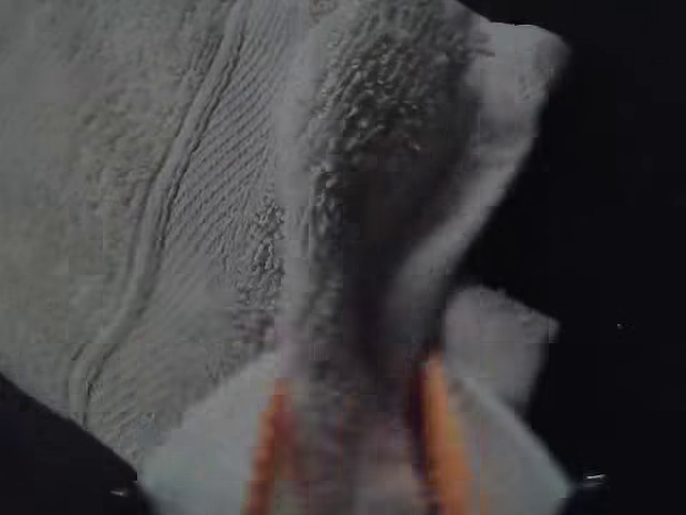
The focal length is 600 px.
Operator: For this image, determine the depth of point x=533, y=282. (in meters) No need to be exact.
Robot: 0.10
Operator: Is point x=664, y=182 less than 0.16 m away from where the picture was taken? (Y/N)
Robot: Y
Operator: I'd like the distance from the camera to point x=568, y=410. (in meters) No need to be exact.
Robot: 0.10
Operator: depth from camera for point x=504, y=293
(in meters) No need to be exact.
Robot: 0.11
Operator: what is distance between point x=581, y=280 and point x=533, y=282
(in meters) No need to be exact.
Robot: 0.01
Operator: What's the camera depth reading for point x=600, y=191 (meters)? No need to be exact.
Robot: 0.10
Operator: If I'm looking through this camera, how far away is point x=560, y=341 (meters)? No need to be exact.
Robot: 0.10
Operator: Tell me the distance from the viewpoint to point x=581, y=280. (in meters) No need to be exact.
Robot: 0.10
